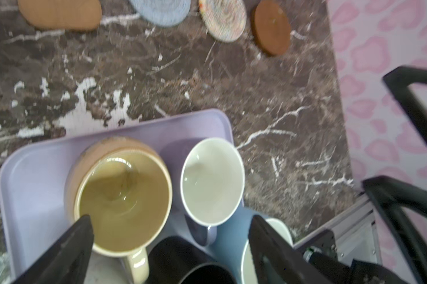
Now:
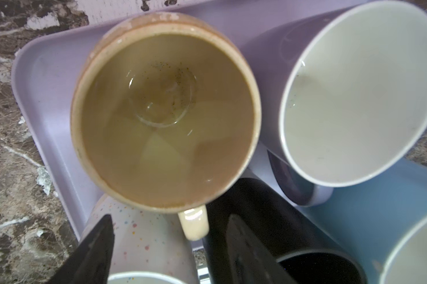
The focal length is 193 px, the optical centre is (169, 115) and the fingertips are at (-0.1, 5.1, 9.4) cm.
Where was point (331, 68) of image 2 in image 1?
[209, 160]
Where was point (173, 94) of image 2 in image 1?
[122, 179]
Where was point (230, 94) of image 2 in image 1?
[156, 180]
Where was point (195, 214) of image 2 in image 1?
[140, 262]
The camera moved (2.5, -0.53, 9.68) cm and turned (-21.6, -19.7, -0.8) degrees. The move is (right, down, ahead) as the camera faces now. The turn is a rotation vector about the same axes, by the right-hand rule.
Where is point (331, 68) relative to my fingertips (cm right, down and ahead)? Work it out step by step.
Match in image 1: (209, 160)
Lens distortion: small
Corrected for the turn = (209, 160) rotated by (21.6, 19.7, 0.8) degrees = (286, 88)
Parallax in x = 286 - 331 = -45 px
Pixels from centre = 286 - 169 = 117 px
Depth = (focal length * move right - pixels from centre * move ahead) / parallax = (193 * 2.5 - 117 * 9.68) / (-45) = (482.5 - 1132.56) / (-45) = -650.06 / (-45) = 14.4 cm
Right of the camera: about 12.1 cm
Down from the camera: about -3.3 cm
From the fingertips = (right, down, depth) - fingertips = (12.1, -3.3, 14.4) - (-0.1, 5.1, 9.4) = (12.2, -8.4, 5.0) cm
Between the fingers? no
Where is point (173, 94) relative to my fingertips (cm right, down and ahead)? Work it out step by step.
Match in image 1: (122, 179)
Lens distortion: small
Corrected for the turn = (122, 179) rotated by (21.6, 19.7, 0.8) degrees = (190, 103)
Parallax in x = 190 - 173 = 17 px
Pixels from centre = 190 - 169 = 21 px
Depth = (focal length * move right - pixels from centre * move ahead) / parallax = (193 * 2.5 - 21 * 9.68) / 17 = (482.5 - 203.28) / 17 = 279.22 / 17 = 16.4 cm
Right of the camera = (x - centre x) * depth / focal length = (173 - 169) * 16.4 / 193 = 0.3 cm
Down from the camera = (y - centre y) * depth / focal length = (94 - 115) * 16.4 / 193 = -1.8 cm
From the fingertips = (right, down, depth) - fingertips = (0.3, -1.8, 16.4) - (-0.1, 5.1, 9.4) = (0.4, -6.9, 7.0) cm
Between the fingers? no
